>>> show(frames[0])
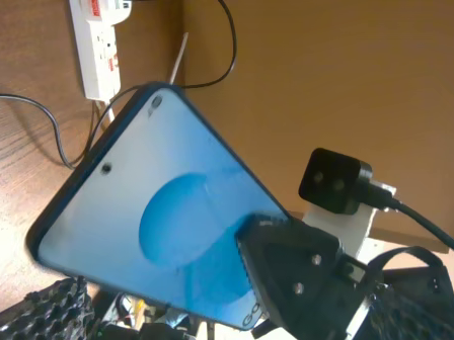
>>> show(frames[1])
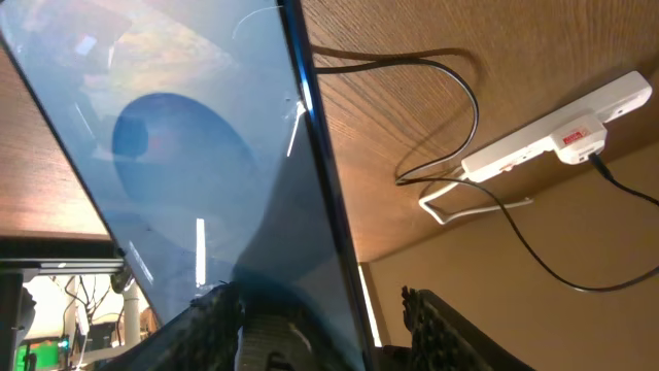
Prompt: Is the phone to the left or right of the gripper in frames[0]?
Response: left

